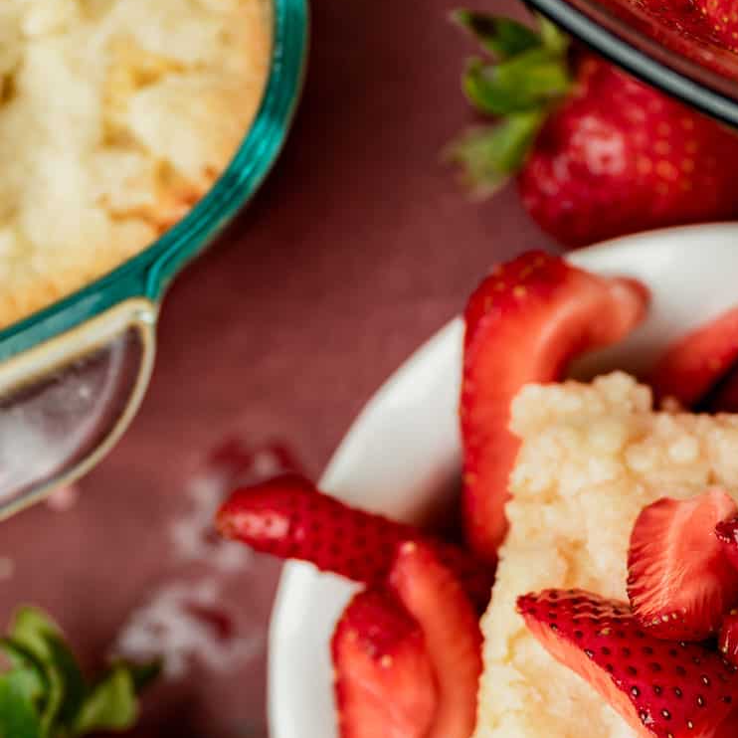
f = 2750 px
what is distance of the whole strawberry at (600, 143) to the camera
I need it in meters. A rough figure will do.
Approximately 0.42 m.
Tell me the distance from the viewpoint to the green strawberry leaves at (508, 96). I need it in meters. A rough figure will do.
Approximately 0.43 m.
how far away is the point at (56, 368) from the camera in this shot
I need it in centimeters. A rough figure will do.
Approximately 42 cm.
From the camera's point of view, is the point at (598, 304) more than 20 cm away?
Yes.
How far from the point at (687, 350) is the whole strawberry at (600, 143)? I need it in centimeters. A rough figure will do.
Approximately 4 cm.
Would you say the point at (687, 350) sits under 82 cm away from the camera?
Yes.
